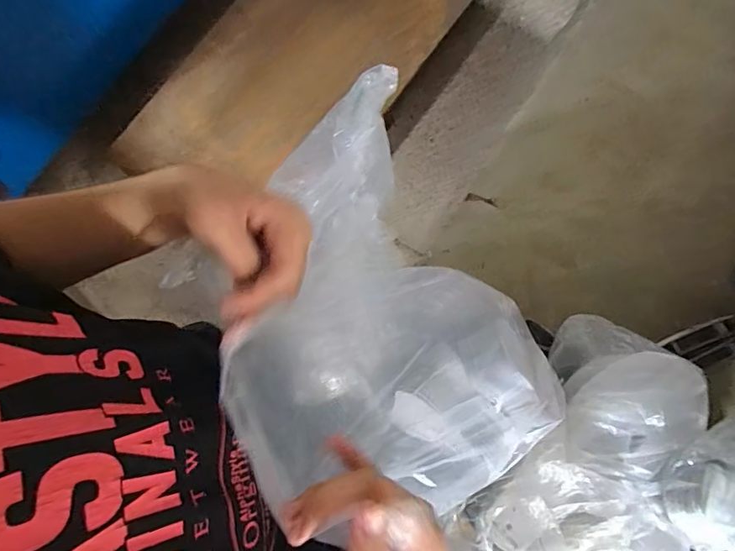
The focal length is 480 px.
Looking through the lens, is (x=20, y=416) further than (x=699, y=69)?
No

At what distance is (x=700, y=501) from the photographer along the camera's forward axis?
501mm

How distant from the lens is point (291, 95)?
4.855 ft

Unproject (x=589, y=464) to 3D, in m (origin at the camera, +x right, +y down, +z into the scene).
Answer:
(0.235, 0.199, 0.503)

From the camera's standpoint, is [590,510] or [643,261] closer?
[590,510]

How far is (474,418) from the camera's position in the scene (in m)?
0.482

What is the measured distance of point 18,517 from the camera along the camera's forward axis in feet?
0.641

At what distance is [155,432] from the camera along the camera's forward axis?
270mm

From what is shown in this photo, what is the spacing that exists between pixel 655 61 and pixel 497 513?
670mm

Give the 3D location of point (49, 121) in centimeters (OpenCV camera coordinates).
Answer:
(-88.6, -43.0, 136.1)

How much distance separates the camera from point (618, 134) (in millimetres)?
699

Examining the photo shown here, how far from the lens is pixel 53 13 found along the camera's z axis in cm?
122.7

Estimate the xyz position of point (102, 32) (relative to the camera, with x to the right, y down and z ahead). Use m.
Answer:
(-0.738, -0.679, 1.359)

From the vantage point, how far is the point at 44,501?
20.5cm

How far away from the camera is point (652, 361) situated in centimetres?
54.0

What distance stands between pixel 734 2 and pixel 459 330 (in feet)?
2.280

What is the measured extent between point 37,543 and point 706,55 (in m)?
0.922

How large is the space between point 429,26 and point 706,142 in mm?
1033

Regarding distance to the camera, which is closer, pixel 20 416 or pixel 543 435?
pixel 20 416

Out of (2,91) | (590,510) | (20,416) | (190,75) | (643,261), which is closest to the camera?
(20,416)

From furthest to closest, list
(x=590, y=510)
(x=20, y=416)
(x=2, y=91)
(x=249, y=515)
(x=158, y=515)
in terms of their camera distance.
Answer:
(x=2, y=91) > (x=590, y=510) > (x=249, y=515) > (x=158, y=515) > (x=20, y=416)

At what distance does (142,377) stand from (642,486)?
0.522m

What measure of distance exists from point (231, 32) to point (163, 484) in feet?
5.021
